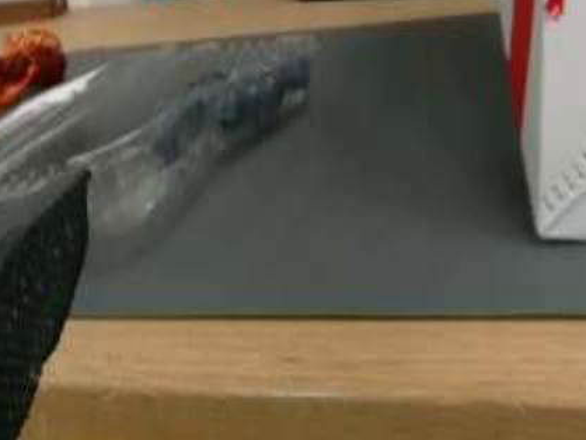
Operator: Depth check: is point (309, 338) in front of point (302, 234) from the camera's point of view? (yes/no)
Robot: yes
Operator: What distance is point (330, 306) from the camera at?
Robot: 255 millimeters
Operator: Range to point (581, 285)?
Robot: 243 millimeters
